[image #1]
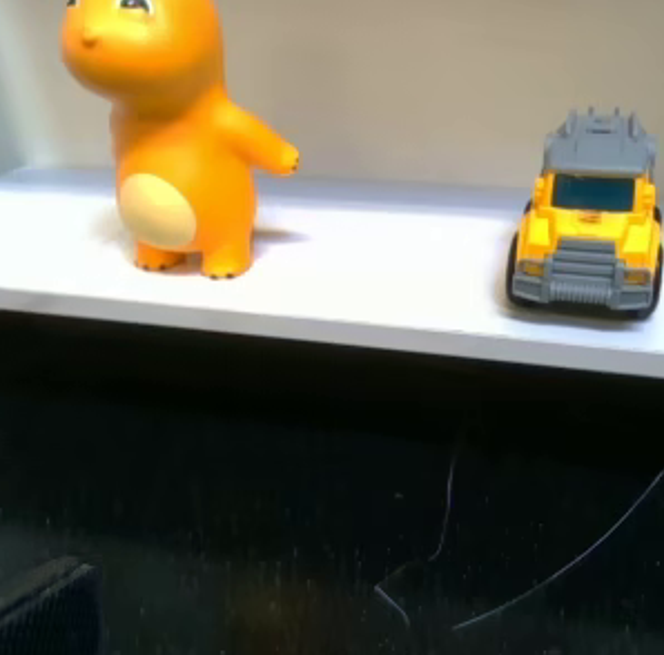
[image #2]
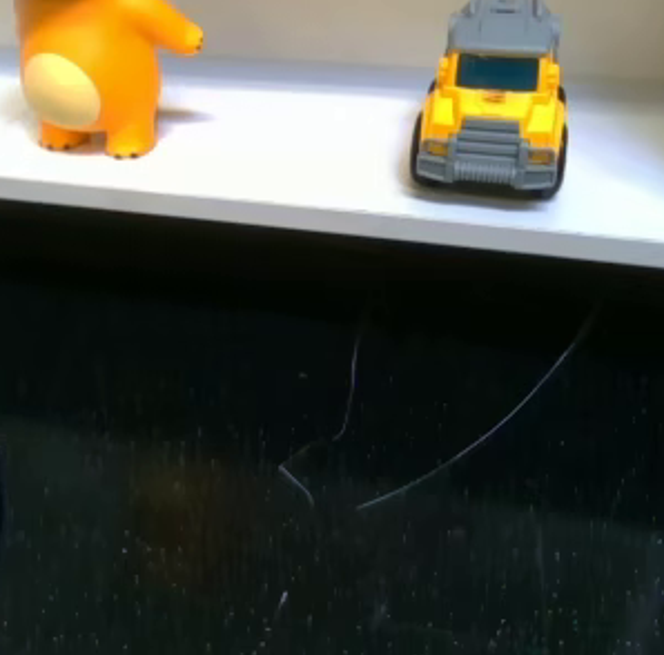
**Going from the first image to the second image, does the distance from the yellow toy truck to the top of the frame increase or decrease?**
Decrease

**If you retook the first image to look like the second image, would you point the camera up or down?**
Down

